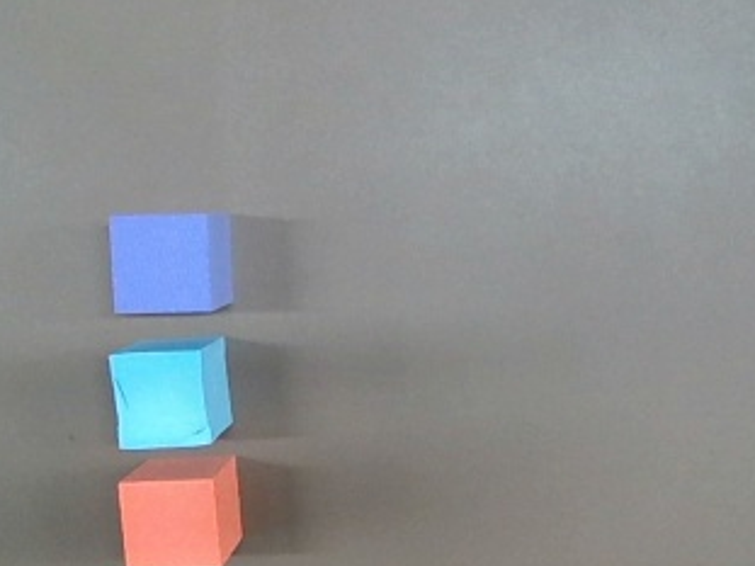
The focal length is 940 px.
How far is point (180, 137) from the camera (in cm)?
61.9
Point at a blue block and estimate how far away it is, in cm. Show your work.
Pixel: (171, 380)
Edges: (115, 399), (227, 388)
Span in the image = sqrt((227 - 115)^2 + (399 - 388)^2) = 113 px
Physical span: about 6.9 cm
Distance from the camera = focal length * physical span / span in the image = 940 * 6.9 / 113 = 57.4 cm
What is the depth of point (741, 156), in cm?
61.4
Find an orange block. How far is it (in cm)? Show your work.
Pixel: (183, 523)
Edges: (122, 515), (239, 511)
Span in the image = sqrt((239 - 122)^2 + (515 - 511)^2) = 117 px
Physical span: about 7.4 cm
Distance from the camera = focal length * physical span / span in the image = 940 * 7.4 / 117 = 59.5 cm
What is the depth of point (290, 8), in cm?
60.5
